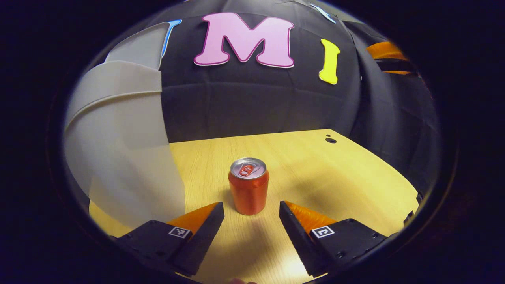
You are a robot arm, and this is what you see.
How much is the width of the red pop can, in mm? The red pop can: about 57 mm.
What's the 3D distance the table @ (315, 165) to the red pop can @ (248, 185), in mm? Around 278 mm, point to point.
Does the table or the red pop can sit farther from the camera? The farther one is the table.
